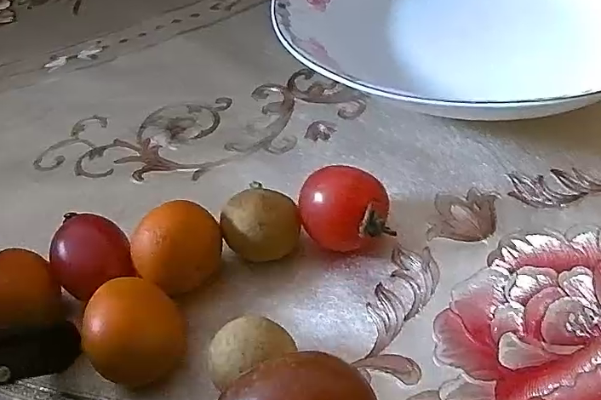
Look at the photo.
Input: If the camera swivels sideways, in which direction, left or right, is the white bowl at 480,11 lost before it is ever centred?
A: left
B: right
Output: A
Input: A hand reaching in from which edge of the photo is less likely to knock the white bowl at 480,11, left or right?
A: left
B: right
Output: A
Input: Which direction, right or left, must x grow across the image so that the small red cherry tomato at 343,203 gets a larger x than the dark red round fruit at 88,254?
A: right
B: left
Output: A
Input: Does moving the dark red round fruit at 88,254 a short way to the left in the image take it farther from the small red cherry tomato at 343,203?
A: no
B: yes
Output: B
